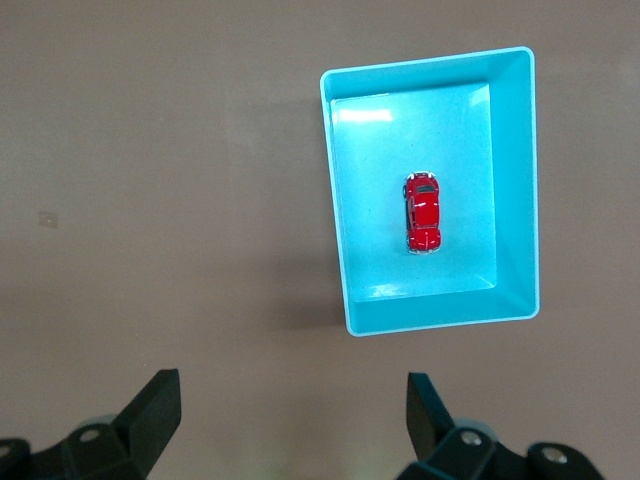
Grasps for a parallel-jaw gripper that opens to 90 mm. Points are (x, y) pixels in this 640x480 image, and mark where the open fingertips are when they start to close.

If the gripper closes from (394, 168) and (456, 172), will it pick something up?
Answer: No

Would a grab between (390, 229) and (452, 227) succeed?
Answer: Yes

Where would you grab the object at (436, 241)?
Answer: [[399, 213], [441, 211]]

